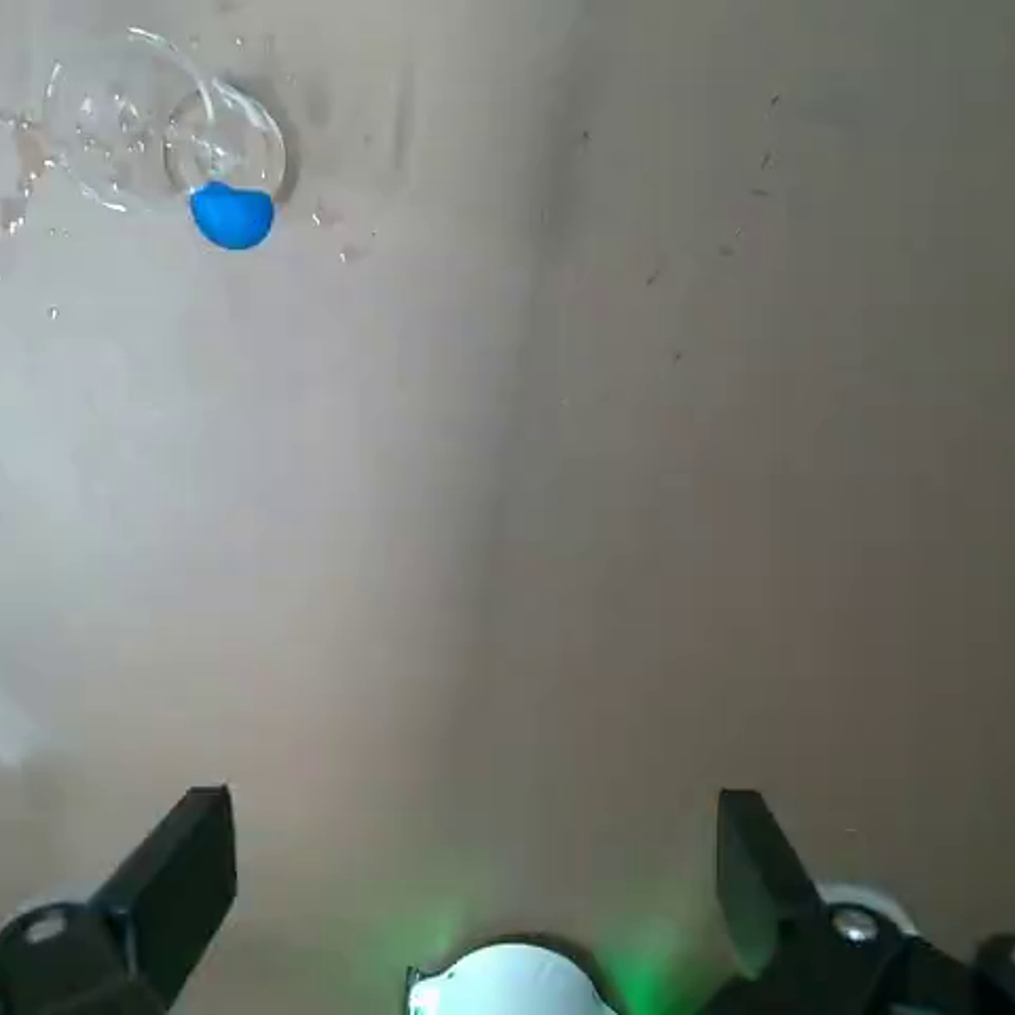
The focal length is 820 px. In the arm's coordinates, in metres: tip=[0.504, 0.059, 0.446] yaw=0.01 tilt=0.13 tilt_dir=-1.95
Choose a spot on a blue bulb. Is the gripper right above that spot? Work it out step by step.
Blue bulb: pixel (235, 220)
Spot straight below the gripper: (548, 440)
Offset right in the image ≈ -0.133 m
Offset up in the image ≈ 0.130 m
Image right, in the arm's axes = (cos(yaw), sin(yaw)) = (cos(0.01), sin(0.01)) = (1.000, 0.010)
Image up, in the arm's axes = (-sin(yaw), cos(yaw)) = (-0.010, 1.000)
Move = offset right × image right + offset up × image up = -0.133 × (1.000, 0.010) + 0.130 × (-0.010, 1.000) = (-0.134, 0.129) m
New position = tip + move = (0.504, 0.059) + (-0.134, 0.129) = (0.370, 0.188) m
Distance to move = √((-0.134)² + 0.129²) = 0.186 m
Lined up (within 0.02 m)? 0.186 ≥ 0.02, so no
